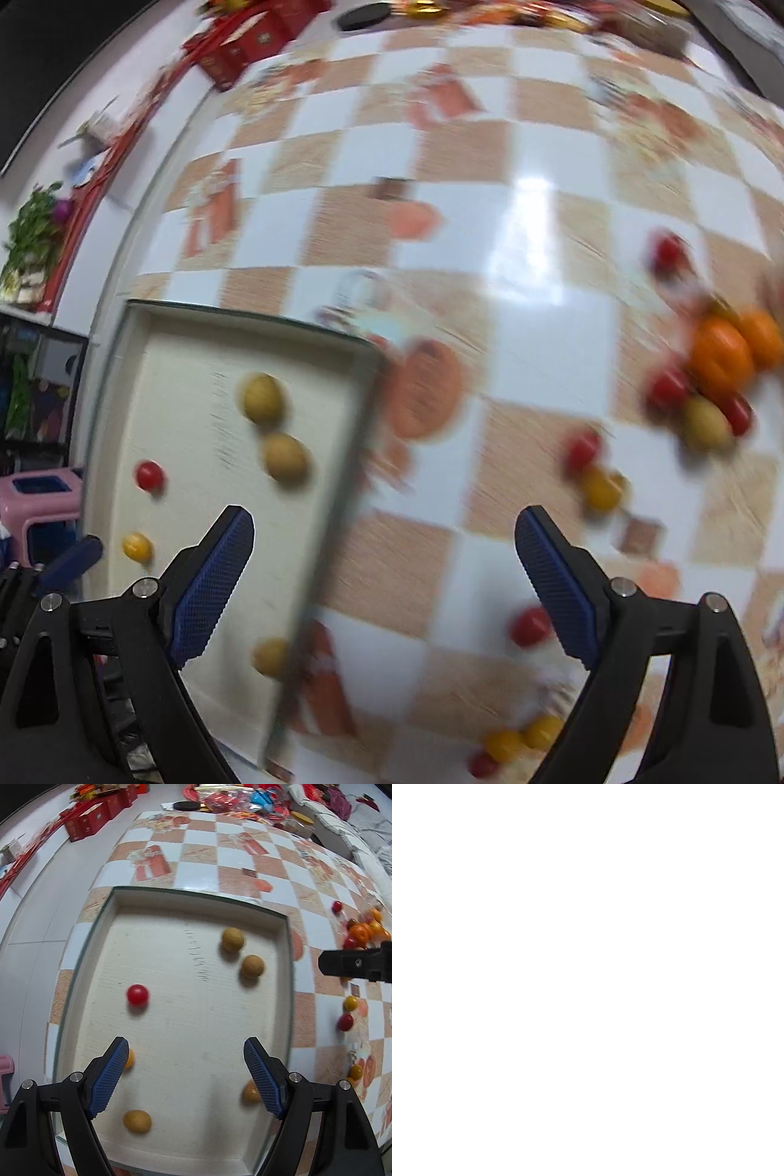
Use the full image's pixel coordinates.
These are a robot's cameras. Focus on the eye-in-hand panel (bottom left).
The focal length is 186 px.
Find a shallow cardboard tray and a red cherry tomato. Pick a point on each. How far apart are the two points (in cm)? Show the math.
Shallow cardboard tray: at (288, 977), depth ≈ 16.7 cm
Red cherry tomato: at (138, 995), depth ≈ 16.2 cm
Offset across the image ≈ 14.7 cm
Depth offset = 16.7 − 16.2 = 0.5 cm
Total distance = √(offset across the image² + depth offset²) = √(14.7² + 0.5²) = 14.7 cm
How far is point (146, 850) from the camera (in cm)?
24.8
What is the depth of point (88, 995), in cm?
18.0
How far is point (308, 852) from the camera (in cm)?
27.6
